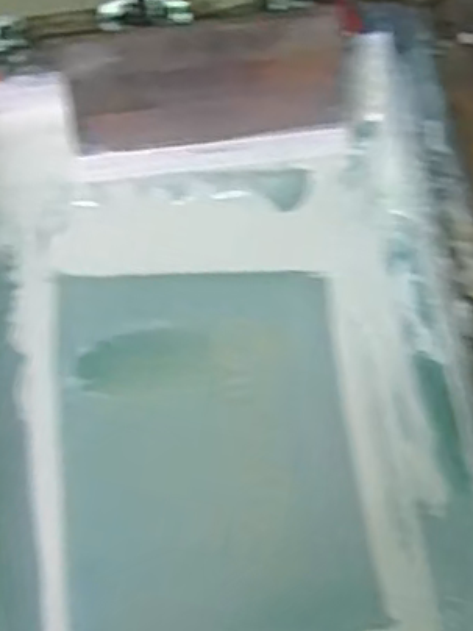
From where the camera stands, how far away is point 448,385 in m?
0.567

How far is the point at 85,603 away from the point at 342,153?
1.080 ft

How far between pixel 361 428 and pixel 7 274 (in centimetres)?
24.6

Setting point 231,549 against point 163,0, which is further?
point 163,0

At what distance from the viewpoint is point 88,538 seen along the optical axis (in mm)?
538

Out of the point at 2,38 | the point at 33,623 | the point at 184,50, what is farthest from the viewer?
the point at 2,38

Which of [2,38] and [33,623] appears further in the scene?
[2,38]

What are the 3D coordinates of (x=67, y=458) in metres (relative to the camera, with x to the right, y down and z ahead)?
(-0.101, 0.085, 0.554)

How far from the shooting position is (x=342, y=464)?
0.554 meters

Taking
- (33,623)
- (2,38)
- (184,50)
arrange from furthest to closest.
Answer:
(2,38) → (184,50) → (33,623)

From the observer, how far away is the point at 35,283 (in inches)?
23.59

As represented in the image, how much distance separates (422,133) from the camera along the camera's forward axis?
1.938 feet

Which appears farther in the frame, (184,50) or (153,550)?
(184,50)

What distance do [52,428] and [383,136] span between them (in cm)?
29.0

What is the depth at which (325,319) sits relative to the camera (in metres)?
0.585

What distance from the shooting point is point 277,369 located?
0.575 meters

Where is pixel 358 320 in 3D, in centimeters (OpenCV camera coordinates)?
(7.7, 0.3, 58.4)

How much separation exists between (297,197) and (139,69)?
0.435 feet

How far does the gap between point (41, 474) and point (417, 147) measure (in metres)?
0.310

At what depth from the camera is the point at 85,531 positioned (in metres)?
0.539

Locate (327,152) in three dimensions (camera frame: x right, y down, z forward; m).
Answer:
(0.061, -0.110, 0.624)

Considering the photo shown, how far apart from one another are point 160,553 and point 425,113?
1.046ft

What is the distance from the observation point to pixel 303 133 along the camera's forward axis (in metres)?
0.625
